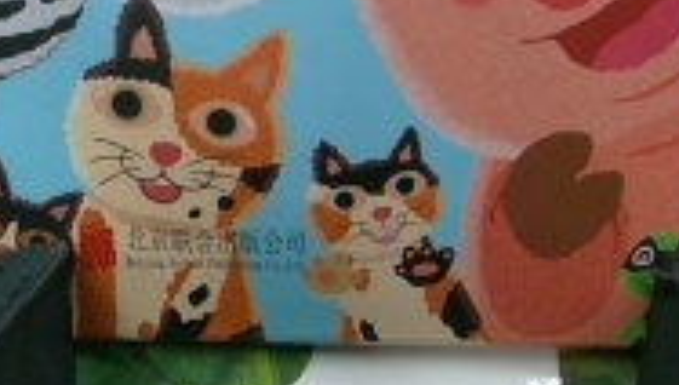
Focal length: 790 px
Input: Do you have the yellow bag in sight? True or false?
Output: False
